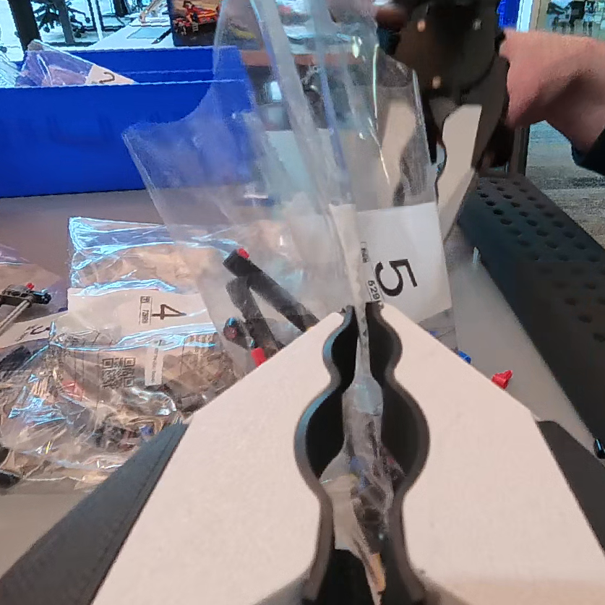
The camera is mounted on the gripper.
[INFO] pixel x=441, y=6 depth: 16.4 inches
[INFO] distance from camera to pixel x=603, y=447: 11.0 inches
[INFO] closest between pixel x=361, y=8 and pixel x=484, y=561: pixel x=484, y=561
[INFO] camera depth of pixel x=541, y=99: 17.4 inches
